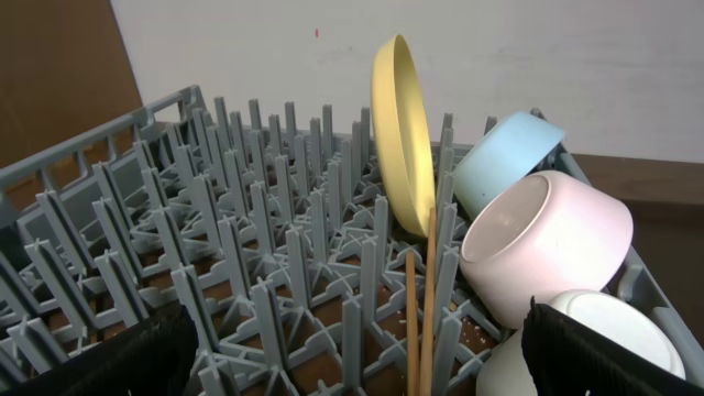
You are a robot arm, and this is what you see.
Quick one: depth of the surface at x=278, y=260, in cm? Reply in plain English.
The camera is separated from the surface at x=278, y=260 by 32.8 centimetres.
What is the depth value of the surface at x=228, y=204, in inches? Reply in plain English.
From the lens, the surface at x=228, y=204 is about 16.0 inches away.
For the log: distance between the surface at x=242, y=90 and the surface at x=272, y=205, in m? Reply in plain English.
Taking depth into account, the surface at x=242, y=90 and the surface at x=272, y=205 are 0.305 metres apart.
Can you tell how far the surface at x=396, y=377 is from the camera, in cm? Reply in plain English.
The depth of the surface at x=396, y=377 is 24.5 centimetres.
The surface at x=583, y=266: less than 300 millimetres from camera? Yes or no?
yes
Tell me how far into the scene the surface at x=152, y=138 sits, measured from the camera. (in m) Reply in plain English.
The surface at x=152, y=138 has a depth from the camera of 0.448 metres.
